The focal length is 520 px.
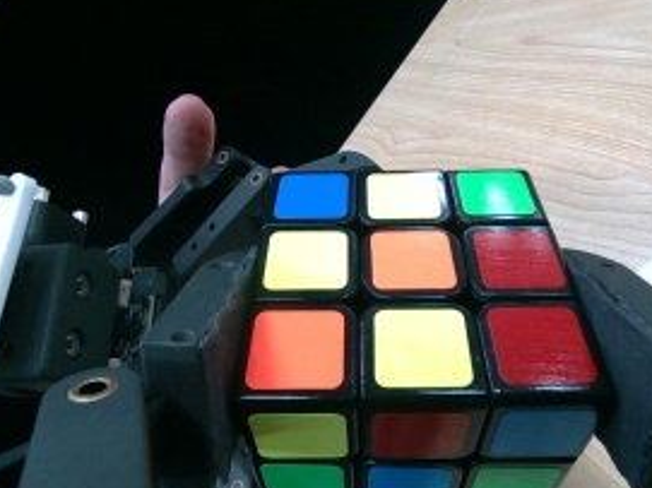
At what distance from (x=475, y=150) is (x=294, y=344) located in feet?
1.008

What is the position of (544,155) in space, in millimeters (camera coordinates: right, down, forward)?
(130, -53, 302)

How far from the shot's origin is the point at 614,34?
310 millimetres

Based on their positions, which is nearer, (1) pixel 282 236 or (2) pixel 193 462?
(2) pixel 193 462

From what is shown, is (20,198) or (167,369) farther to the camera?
(20,198)

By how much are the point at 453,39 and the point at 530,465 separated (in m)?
0.450

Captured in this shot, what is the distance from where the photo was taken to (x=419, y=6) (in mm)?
1137

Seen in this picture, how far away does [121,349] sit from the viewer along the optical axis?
17.7cm

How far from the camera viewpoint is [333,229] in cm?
10.3

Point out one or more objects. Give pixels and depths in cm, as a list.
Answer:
- cube (410,337): 8.2 cm

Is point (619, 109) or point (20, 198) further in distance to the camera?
point (619, 109)

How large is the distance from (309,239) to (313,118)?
1.057 meters

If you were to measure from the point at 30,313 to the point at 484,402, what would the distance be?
132 millimetres

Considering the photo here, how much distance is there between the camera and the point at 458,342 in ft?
0.265

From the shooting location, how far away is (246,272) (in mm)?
93

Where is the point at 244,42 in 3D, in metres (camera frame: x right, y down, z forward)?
(-0.157, -0.394, 1.040)

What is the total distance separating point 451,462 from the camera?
0.280ft

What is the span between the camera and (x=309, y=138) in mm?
1132
